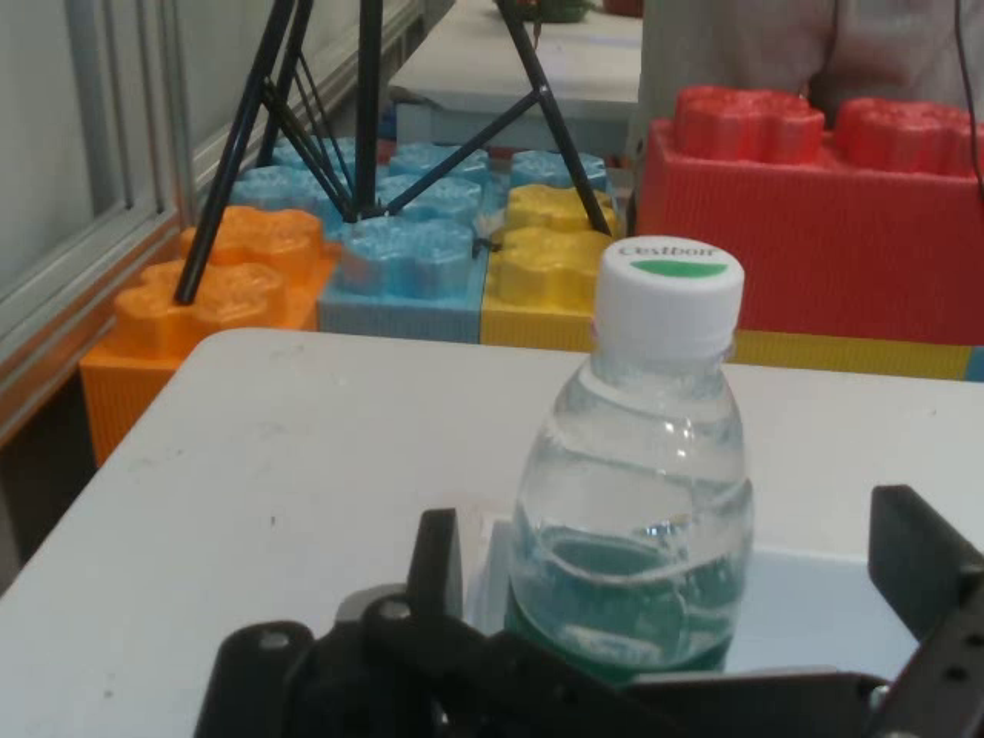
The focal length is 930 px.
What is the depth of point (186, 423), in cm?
48.2
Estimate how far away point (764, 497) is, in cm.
45.6
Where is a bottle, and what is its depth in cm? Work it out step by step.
Pixel: (631, 549)
Opposite edges: (533, 446), (744, 473)
Apparent size = sqrt((744 - 533)^2 + (473 - 446)^2) = 213 px
Actual size ≈ 5.0 cm
Depth = focal length * actual size / apparent size = 930 * 5.0 / 213 = 21.8 cm
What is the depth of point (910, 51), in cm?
89.4
